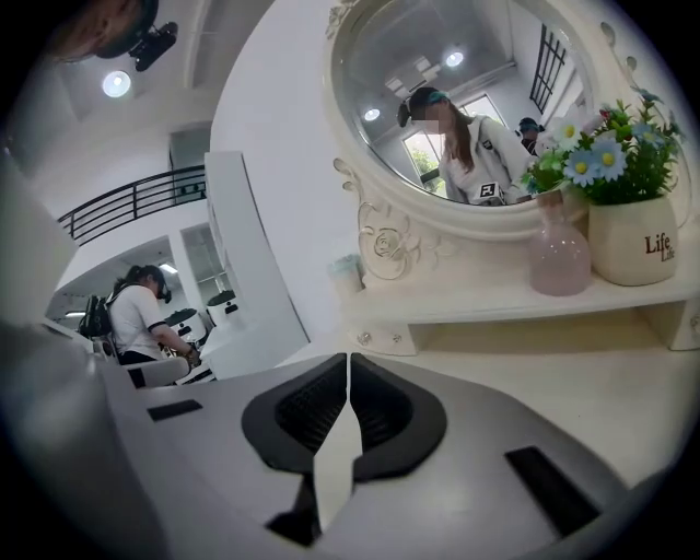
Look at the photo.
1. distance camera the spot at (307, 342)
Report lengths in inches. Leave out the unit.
40.0
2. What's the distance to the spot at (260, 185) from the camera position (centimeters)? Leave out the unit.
76.1
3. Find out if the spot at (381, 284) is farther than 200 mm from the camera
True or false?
true
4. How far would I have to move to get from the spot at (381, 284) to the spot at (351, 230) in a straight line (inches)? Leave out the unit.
6.7
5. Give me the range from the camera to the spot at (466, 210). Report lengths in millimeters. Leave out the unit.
207
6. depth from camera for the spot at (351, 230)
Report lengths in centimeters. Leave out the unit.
44.1
